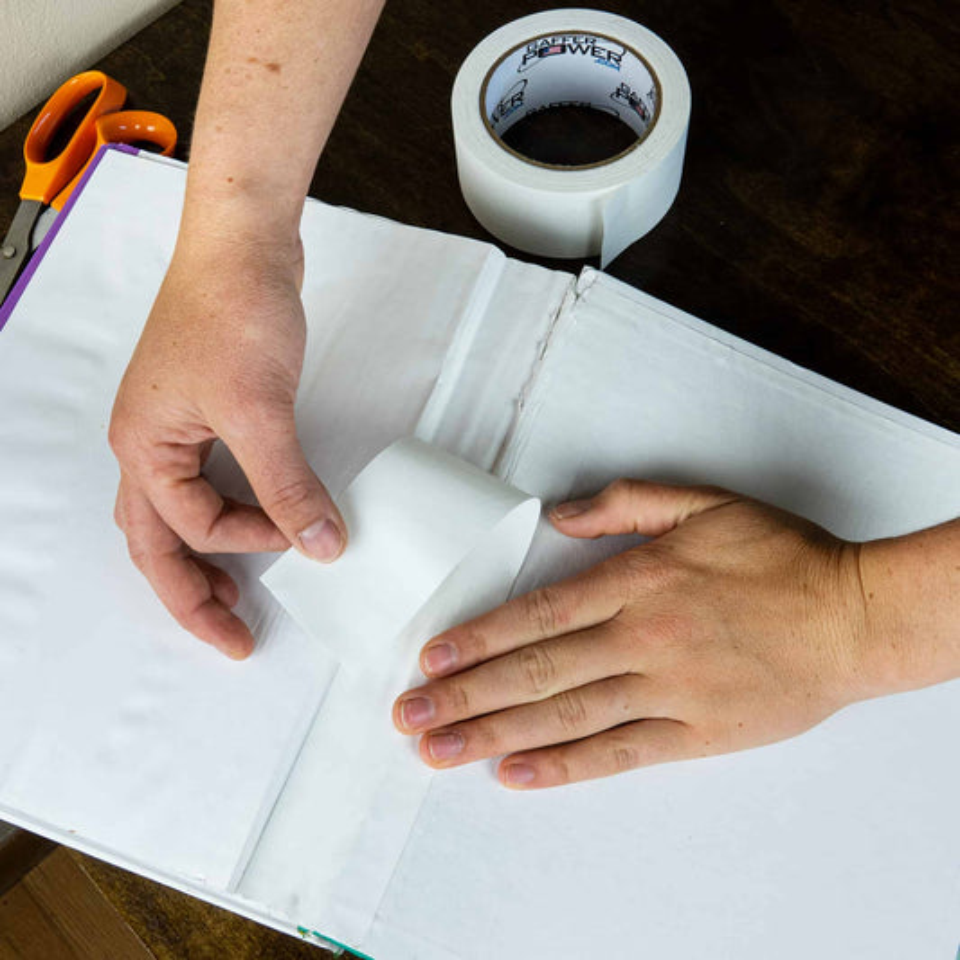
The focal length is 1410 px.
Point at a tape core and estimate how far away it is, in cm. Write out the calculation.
Position in the image: (570, 87)
Edges: (481, 87), (660, 85)
Size in the image = sqrt((660 - 481)^2 + (87 - 85)^2) = 179 px
Physical size: about 7.6 cm
Depth = focal length * physical size / size in the image = 1410 * 7.6 / 179 = 59.9 cm
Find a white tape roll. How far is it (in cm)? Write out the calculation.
Position in the image: (564, 81)
Edges: (555, 256), (584, 9)
Size in the image = sqrt((584 - 555)^2 + (256 - 9)^2) = 249 px
Physical size: about 10.3 cm
Depth = focal length * physical size / size in the image = 1410 * 10.3 / 249 = 58.3 cm
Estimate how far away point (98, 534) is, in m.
0.559
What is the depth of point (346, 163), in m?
0.633
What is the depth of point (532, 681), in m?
0.522
